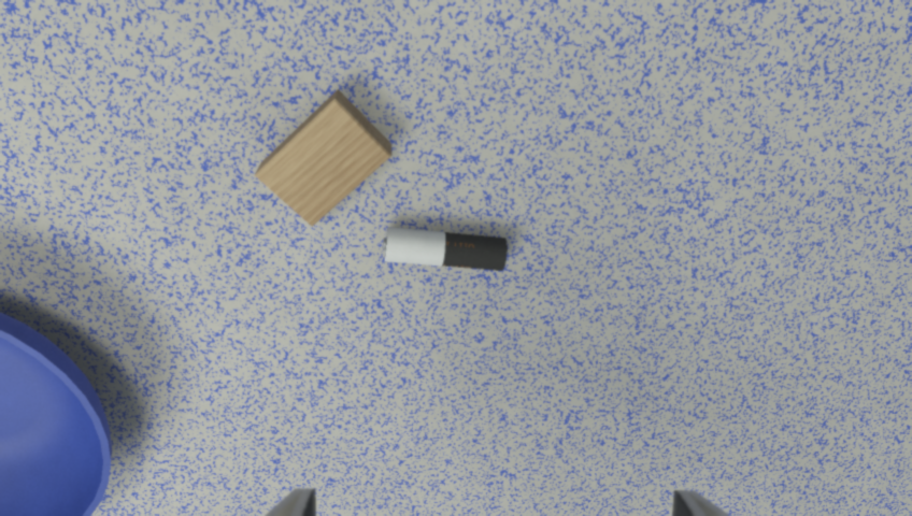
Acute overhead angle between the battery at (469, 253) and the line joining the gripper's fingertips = 7 deg
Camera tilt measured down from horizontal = 62 deg
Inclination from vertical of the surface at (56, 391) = 89 deg
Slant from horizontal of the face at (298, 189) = 0 deg
